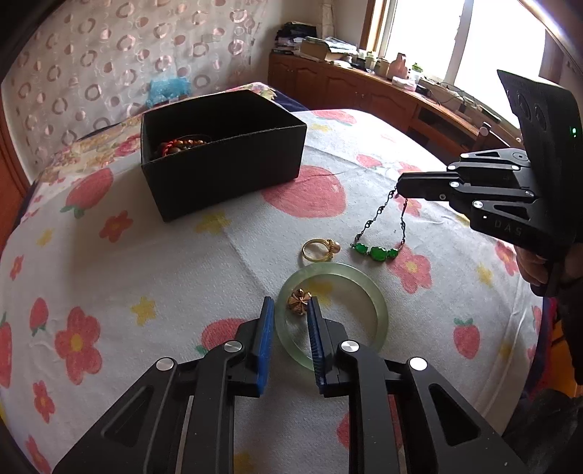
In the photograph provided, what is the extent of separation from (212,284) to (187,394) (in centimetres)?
7.9

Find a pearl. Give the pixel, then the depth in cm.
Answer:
(319, 250), 15.8 cm

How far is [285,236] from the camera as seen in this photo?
16.2 centimetres

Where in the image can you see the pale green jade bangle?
[368,292]

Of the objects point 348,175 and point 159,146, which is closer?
point 159,146

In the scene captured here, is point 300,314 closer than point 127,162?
Yes

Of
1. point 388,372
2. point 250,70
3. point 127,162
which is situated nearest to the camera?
point 388,372

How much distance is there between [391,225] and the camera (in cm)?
18.4

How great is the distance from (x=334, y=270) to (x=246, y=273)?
58 mm

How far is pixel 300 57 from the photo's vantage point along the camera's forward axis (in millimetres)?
1335

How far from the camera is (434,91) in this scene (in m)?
0.989

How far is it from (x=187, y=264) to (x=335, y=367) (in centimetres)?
11.5

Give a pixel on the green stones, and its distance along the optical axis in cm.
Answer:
[377, 252], 15.9 cm

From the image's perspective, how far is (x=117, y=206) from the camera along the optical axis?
16.3 centimetres

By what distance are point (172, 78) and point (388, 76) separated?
1.668m

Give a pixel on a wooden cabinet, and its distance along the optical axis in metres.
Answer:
[364,91], 1.112 metres

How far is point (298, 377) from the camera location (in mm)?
108

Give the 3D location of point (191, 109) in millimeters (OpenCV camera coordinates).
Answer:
(-110, -152, 195)

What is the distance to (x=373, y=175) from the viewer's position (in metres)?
0.228

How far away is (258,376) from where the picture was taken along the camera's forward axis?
0.067 m

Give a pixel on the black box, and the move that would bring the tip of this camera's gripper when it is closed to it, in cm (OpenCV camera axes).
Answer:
[222, 175], offset (-5.0, -8.8, 2.3)

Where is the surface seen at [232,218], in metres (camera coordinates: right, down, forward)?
(-0.045, -0.023, 0.167)
